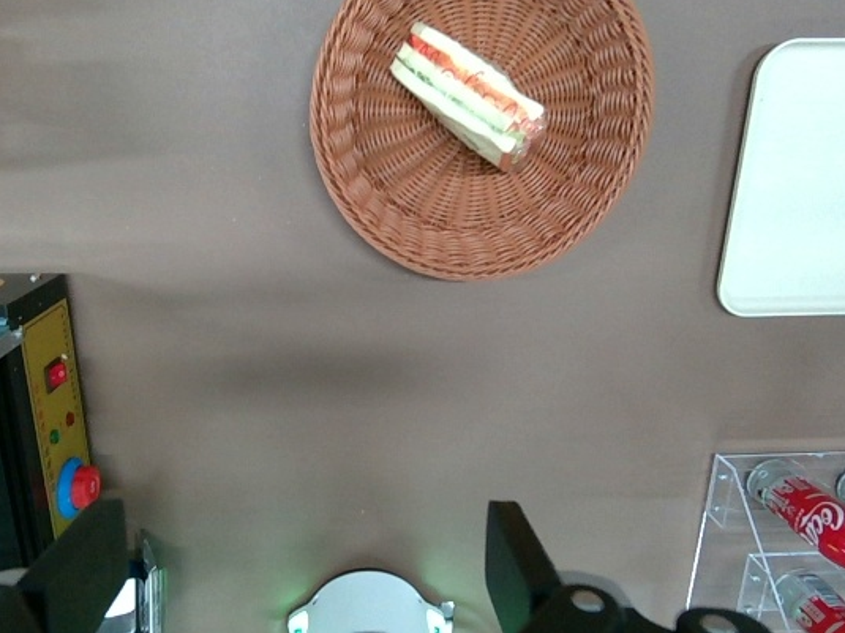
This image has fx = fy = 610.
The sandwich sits 481 mm from the camera.
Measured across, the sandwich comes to 58 mm.
